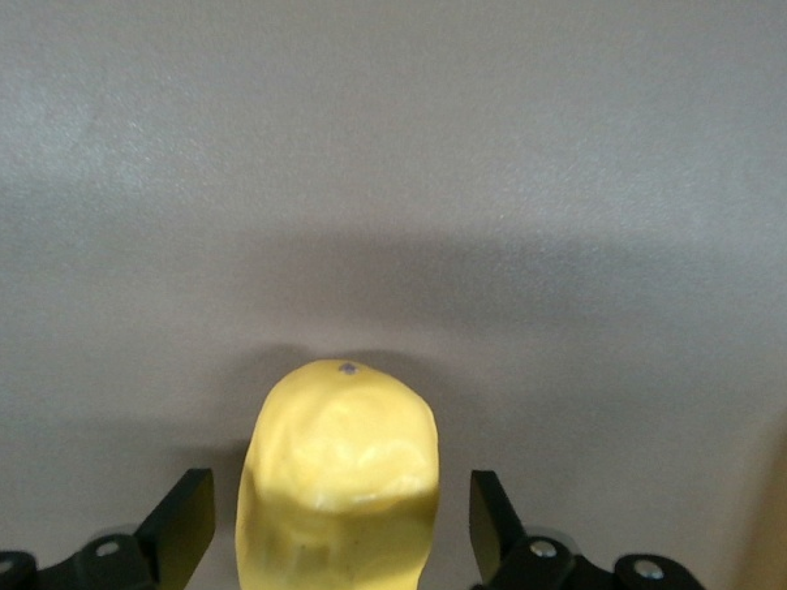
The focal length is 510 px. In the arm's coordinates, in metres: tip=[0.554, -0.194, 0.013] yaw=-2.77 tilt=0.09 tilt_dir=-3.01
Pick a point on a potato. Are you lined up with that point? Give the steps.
Potato: pixel (339, 487)
Going straight down, the gripper lands at: (342, 508)
Offset right in the picture ≈ -0.001 m
Offset up in the picture ≈ 0.024 m
Picture right, in the arm's axes = (cos(yaw), sin(yaw)) = (cos(-2.77), sin(-2.77)) = (-0.932, -0.363)
Picture up, in the arm's axes = (-sin(yaw), cos(yaw)) = (0.363, -0.932)
Move = offset right × picture right + offset up × picture up = -0.001 × (-0.932, -0.363) + 0.024 × (0.363, -0.932) = (0.010, -0.022) m
New position = tip + move = (0.554, -0.194) + (0.010, -0.022) = (0.564, -0.216) m
Length of the move = √(0.010² + (-0.022)²) = 0.024 m
Lined up (within 0.02 m)? 0.024 ≥ 0.02, so no
